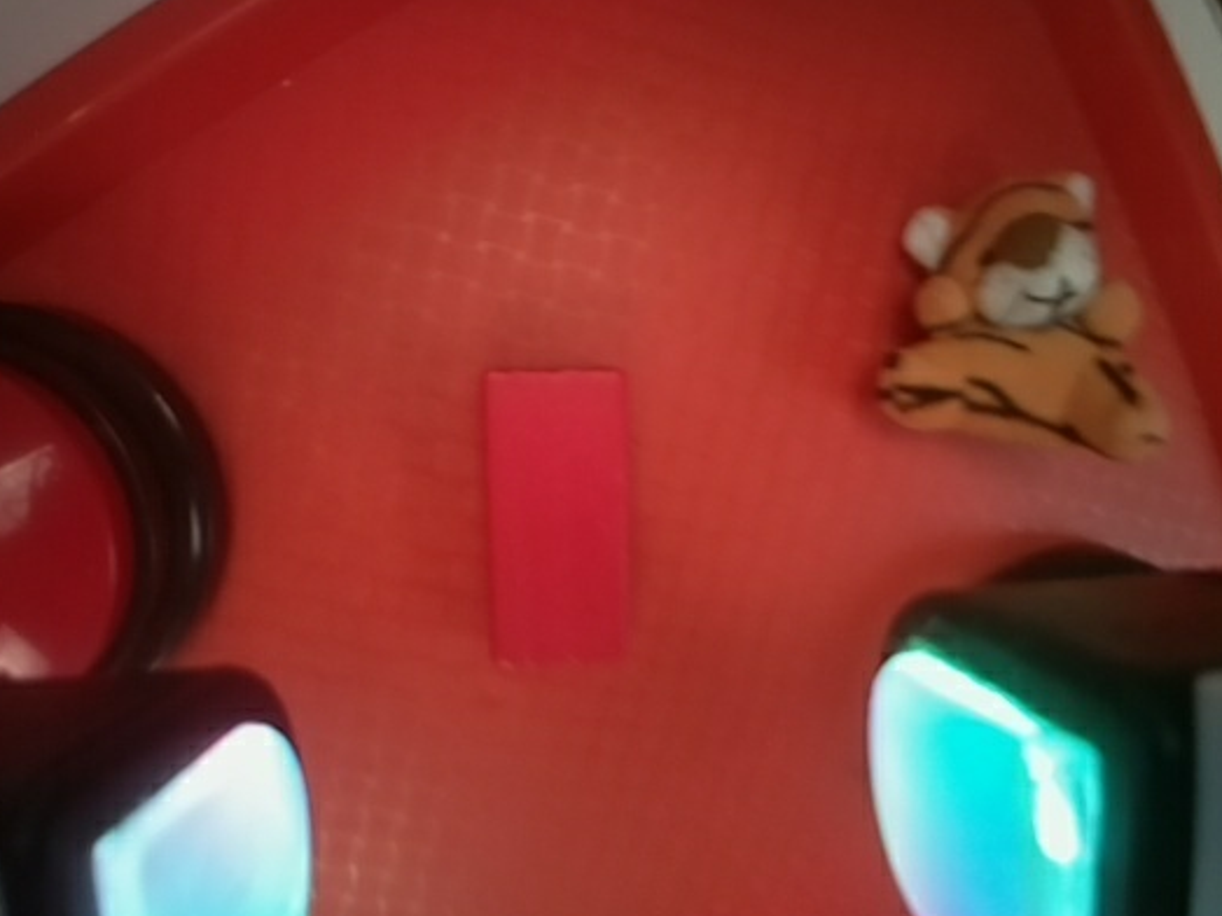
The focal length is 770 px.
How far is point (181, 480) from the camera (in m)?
0.143
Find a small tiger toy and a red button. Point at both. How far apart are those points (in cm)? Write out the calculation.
Small tiger toy: pixel (1019, 363), depth ≈ 14.9 cm
Red button: pixel (12, 538), depth ≈ 12.3 cm
Difference in the image plane ≈ 18.4 cm
Depth difference = 14.9 - 12.3 = 2.6 cm
Total distance = √(difference in the image plane² + depth difference²) = √(18.4² + 2.6²) = 18.6 cm
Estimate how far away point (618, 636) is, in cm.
15.4
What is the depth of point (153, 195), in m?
0.144
